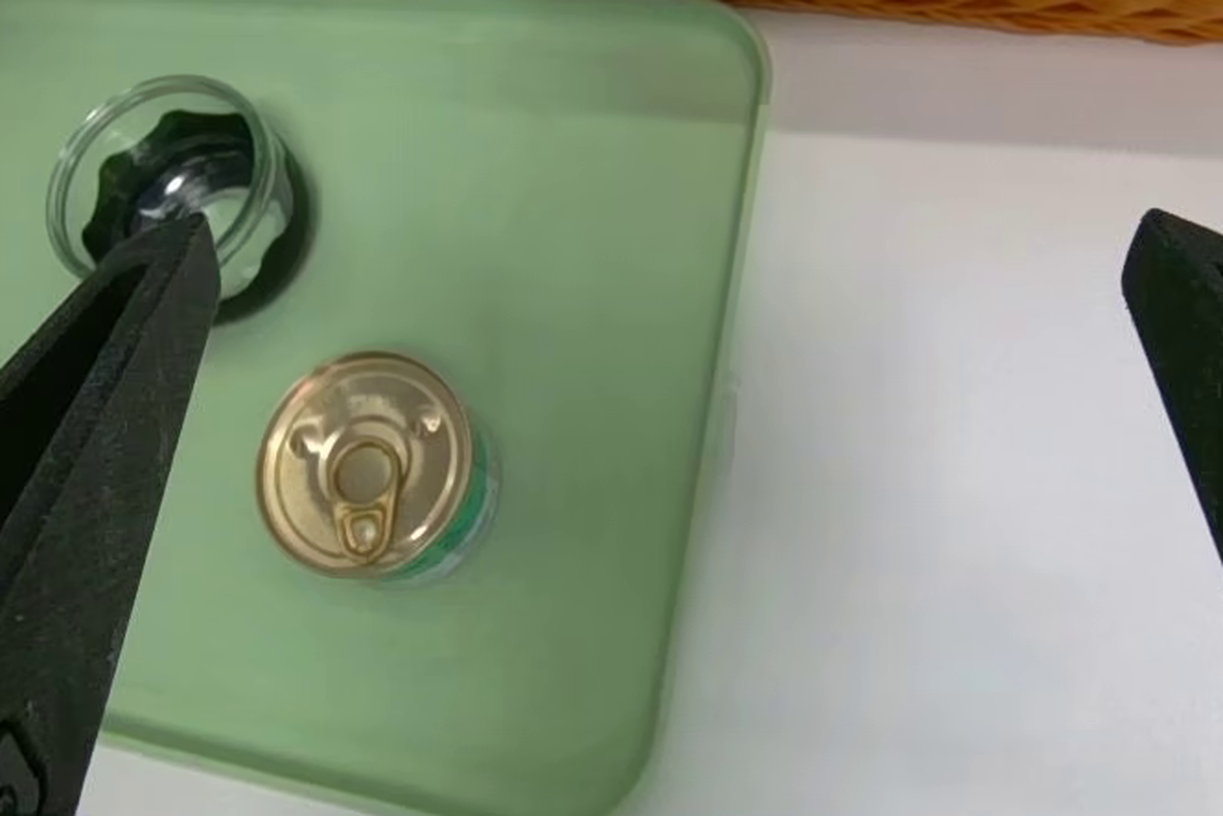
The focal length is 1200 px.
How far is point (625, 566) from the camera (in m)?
0.35
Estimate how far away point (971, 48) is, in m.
0.39
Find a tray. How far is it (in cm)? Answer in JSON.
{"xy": [518, 126], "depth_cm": 41.3}
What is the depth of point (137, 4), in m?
0.47
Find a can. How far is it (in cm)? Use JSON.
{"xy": [378, 466], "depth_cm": 34.2}
